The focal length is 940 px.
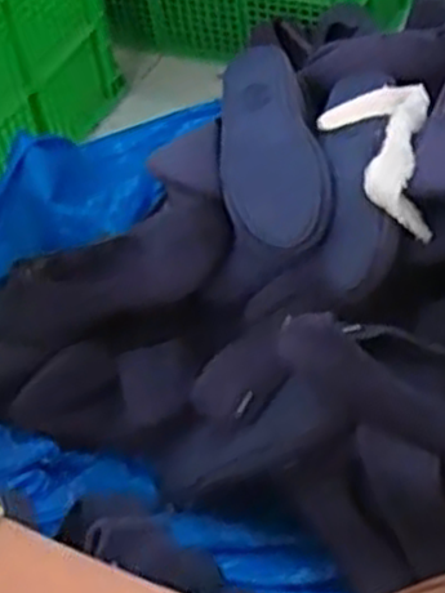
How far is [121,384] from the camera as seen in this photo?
1.006 metres

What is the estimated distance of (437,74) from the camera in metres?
0.932

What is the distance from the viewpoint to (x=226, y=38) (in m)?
1.532

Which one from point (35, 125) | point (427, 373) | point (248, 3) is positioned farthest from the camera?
point (248, 3)

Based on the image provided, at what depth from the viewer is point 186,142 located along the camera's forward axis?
954 millimetres

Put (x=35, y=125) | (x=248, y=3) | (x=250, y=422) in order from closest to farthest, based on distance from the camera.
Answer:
(x=250, y=422)
(x=35, y=125)
(x=248, y=3)

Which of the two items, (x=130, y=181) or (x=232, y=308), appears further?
(x=130, y=181)

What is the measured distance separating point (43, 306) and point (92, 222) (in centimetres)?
19.6

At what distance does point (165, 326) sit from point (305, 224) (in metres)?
0.189

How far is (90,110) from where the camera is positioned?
4.816 feet

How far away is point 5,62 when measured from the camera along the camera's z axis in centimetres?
121.2

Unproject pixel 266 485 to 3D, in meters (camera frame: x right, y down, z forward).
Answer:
(0.043, 0.178, 0.933)

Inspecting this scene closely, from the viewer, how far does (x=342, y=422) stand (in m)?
0.880

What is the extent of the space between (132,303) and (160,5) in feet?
2.385

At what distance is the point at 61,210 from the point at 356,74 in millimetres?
425

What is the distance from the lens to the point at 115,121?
4.791 feet

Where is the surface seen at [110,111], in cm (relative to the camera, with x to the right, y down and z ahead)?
(-18.4, -30.1, 151.7)

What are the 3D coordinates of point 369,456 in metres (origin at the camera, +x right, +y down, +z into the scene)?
(0.133, 0.143, 0.872)

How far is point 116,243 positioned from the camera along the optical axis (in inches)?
39.81

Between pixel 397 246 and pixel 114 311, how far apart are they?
31.5 cm

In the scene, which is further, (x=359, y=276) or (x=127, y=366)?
(x=127, y=366)

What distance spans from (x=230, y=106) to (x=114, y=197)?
42.4 centimetres
